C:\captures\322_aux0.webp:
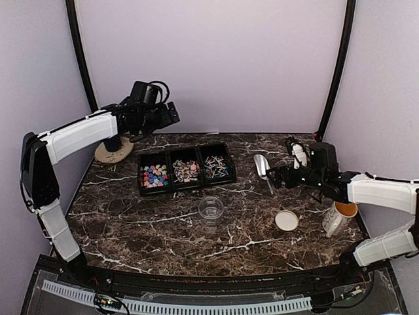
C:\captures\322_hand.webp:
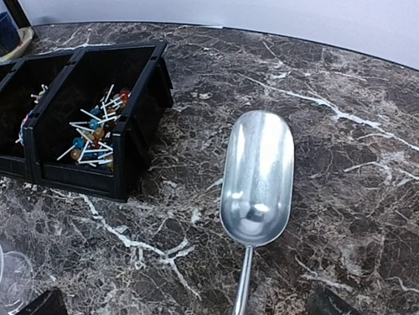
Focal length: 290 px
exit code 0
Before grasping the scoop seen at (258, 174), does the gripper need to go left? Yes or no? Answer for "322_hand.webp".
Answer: No
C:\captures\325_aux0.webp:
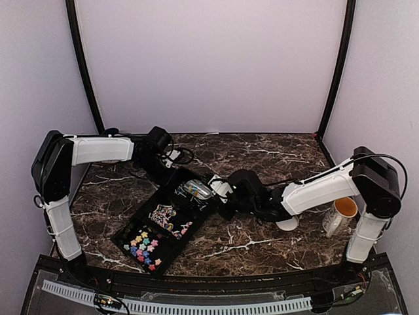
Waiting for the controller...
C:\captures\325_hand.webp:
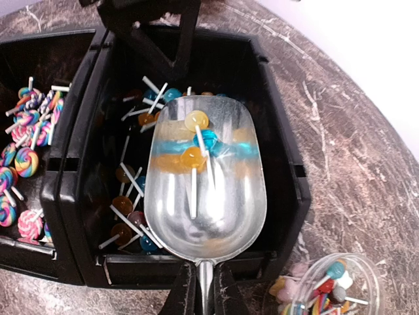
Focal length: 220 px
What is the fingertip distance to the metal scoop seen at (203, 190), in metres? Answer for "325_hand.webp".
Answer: 0.039
